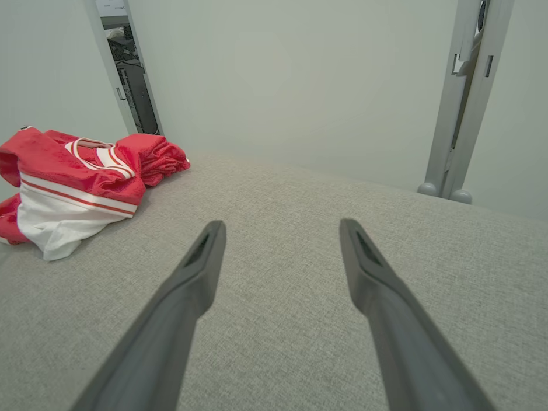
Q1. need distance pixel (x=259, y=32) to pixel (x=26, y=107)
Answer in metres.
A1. 0.591 metres.

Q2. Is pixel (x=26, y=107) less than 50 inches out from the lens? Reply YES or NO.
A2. YES.

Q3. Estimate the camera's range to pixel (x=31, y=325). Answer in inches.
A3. 9.6 inches.

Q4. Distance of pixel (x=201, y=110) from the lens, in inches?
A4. 38.0 inches.

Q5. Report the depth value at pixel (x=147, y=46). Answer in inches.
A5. 38.2 inches.

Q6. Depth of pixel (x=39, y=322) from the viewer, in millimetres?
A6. 244 millimetres.

